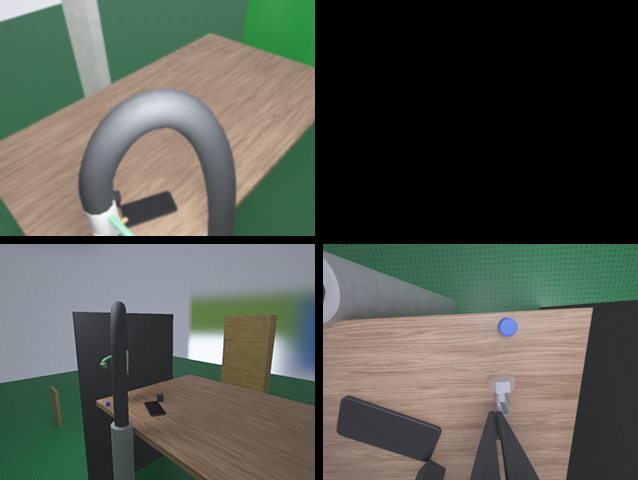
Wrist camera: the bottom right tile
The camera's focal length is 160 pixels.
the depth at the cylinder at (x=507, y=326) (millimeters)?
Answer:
Approximately 190 millimeters.
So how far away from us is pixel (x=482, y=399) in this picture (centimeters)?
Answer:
Pixel (x=482, y=399) sits about 24.4 centimeters away.
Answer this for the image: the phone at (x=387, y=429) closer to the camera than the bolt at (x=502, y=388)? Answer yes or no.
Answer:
No
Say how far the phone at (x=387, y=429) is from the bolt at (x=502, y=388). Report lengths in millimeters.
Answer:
approx 199 millimeters
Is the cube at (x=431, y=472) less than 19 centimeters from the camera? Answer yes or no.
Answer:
No
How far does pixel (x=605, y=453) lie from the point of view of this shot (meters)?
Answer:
It's roughly 0.477 meters from the lens.
